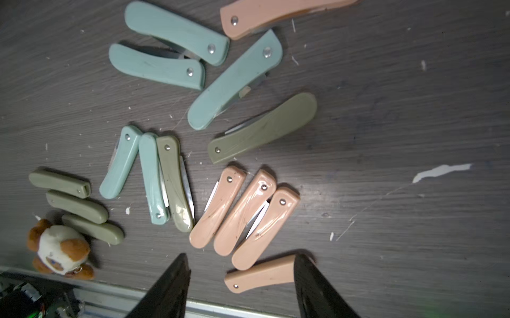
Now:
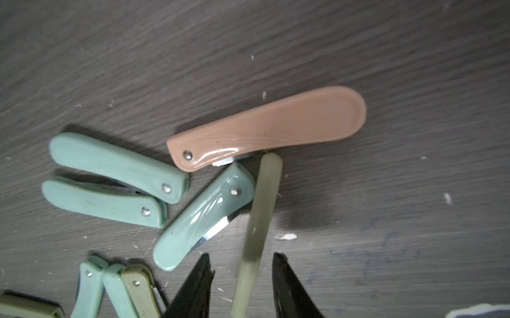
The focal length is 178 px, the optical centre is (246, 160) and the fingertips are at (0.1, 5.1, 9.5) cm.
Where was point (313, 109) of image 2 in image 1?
out of view
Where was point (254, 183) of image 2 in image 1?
[282, 48]
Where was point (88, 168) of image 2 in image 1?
[151, 32]
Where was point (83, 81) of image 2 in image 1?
out of view
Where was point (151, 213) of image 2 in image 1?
[194, 75]
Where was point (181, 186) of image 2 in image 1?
[224, 48]
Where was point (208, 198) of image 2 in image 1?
[244, 61]
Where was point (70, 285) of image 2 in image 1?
[104, 159]
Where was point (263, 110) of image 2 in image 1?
out of view
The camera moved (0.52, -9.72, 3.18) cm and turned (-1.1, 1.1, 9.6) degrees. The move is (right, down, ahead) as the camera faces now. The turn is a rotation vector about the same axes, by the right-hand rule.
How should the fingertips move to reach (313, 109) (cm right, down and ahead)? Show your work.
Same point in image 1: out of view, so can't triangulate
Depth by eye ≈ 8.1 cm
Right of the camera ≈ 3.0 cm
Down from the camera ≈ -2.1 cm
Offset = (right, down, depth) - fingertips = (3.0, -2.1, 8.1) - (0.1, 5.1, 9.5) = (2.9, -7.2, -1.4) cm
If I closed now, would that point be between the fingertips? no
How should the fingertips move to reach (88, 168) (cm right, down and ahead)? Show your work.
Same point in image 1: (151, 32)
Lens distortion: small, but non-square pixels can throw off triangulation
Depth by eye ≈ 12.0 cm
Right of the camera = (x - centre x) * depth / focal length = (88 - 246) * 12.0 / 178 = -10.7 cm
Down from the camera = (y - centre y) * depth / focal length = (168 - 160) * 12.0 / 178 = 0.5 cm
Offset = (right, down, depth) - fingertips = (-10.7, 0.5, 12.0) - (0.1, 5.1, 9.5) = (-10.8, -4.6, 2.5) cm
If I closed now, would that point be between the fingertips? no
